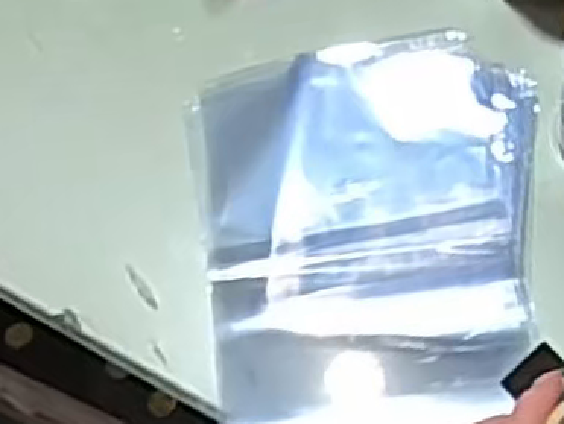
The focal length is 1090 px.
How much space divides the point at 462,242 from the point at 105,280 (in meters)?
0.19

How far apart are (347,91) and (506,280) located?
0.454 ft

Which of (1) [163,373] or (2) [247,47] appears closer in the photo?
(1) [163,373]

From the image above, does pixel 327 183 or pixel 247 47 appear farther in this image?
pixel 247 47

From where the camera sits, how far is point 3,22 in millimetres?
689

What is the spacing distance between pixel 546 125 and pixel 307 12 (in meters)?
0.16

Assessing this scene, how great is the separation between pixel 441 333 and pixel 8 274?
235 millimetres

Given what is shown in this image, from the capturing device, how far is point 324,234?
22.97 inches

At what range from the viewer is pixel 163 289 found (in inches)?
23.33

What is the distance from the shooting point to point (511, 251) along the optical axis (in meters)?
0.56

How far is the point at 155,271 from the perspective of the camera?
59.7cm

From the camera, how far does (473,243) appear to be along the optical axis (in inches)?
22.33

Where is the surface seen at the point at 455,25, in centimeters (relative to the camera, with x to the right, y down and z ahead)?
(10.2, -11.0, 63.1)

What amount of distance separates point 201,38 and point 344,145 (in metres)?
0.12

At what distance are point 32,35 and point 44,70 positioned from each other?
0.089 feet

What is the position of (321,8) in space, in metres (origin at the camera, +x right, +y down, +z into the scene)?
(0.024, -0.123, 0.654)

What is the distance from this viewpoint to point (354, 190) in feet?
1.94

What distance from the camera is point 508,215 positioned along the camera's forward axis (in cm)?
56.8

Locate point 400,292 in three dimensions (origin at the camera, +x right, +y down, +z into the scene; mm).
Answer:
(62, 42, 570)

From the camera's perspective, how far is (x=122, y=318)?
594mm
